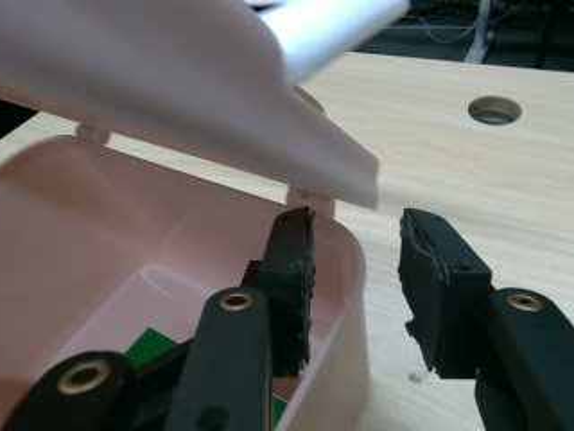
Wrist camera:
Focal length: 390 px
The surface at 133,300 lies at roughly 12.0 inches from the camera.
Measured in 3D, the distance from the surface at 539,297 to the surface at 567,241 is 9.7 inches.
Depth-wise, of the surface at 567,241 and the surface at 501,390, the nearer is the surface at 501,390.
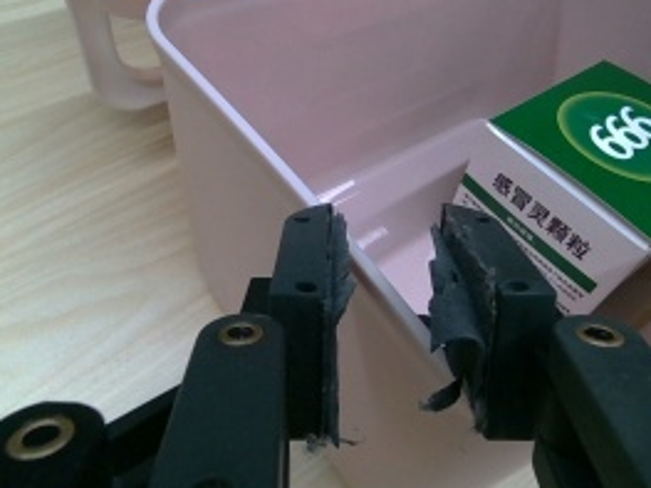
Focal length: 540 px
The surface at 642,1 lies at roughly 9.2 inches from the camera.
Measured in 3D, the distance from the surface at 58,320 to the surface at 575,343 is 8.5 inches.
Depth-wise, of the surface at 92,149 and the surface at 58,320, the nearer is the surface at 58,320.
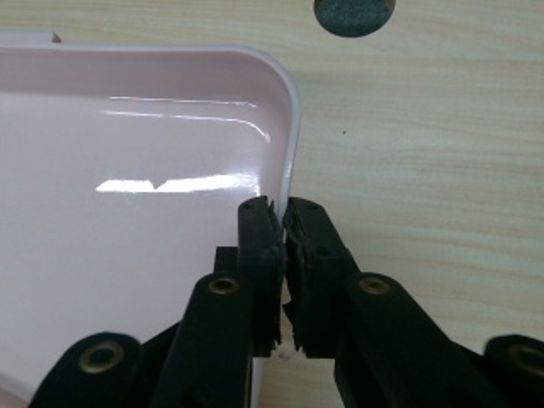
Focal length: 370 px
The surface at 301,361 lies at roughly 8.0 inches from the camera.
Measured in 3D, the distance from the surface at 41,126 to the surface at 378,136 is 7.3 inches.
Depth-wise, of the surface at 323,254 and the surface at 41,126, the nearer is the surface at 323,254.
